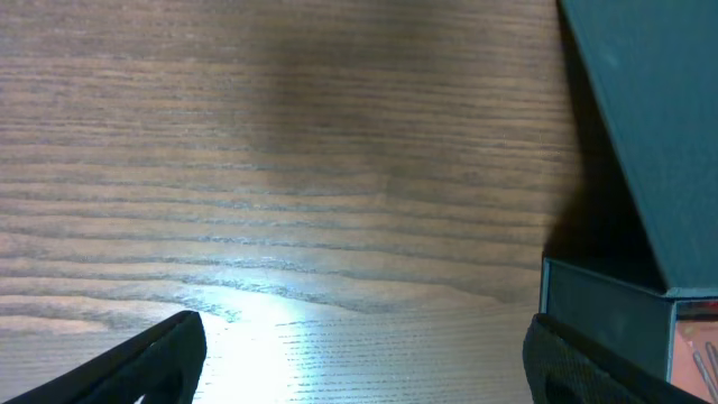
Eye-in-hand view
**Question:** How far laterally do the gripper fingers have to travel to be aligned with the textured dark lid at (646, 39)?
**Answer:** 16.2 cm right, more or less.

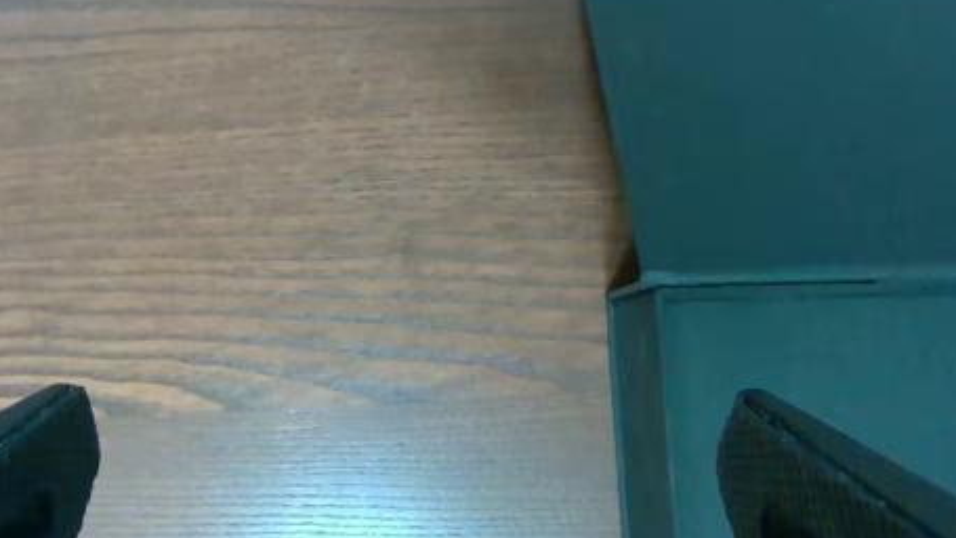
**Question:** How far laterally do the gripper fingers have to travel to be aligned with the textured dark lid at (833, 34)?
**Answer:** 20.0 cm right, more or less.

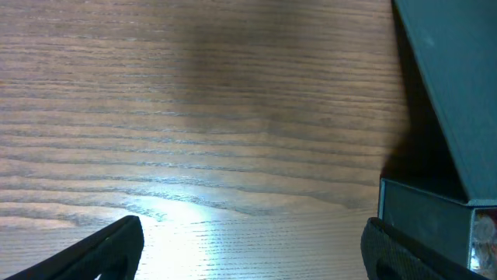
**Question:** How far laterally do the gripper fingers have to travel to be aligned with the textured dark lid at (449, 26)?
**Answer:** 16.2 cm right, more or less.

